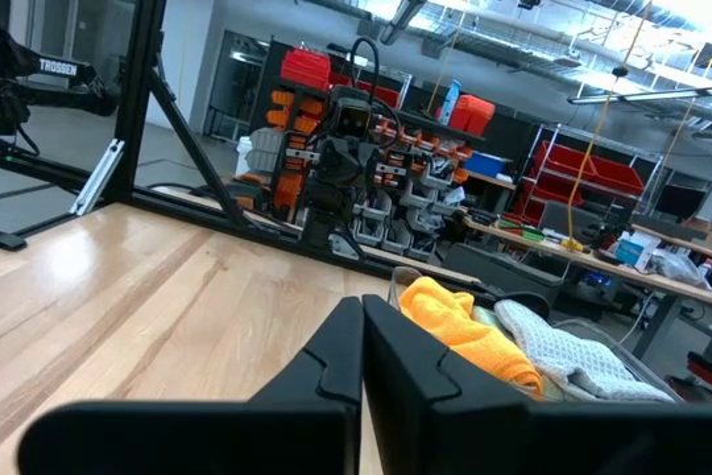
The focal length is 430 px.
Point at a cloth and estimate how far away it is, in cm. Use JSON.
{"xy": [597, 378], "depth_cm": 35.2}
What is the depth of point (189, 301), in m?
0.498
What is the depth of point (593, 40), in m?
4.215
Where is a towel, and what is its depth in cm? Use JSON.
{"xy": [437, 308], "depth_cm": 42.7}
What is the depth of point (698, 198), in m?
3.556
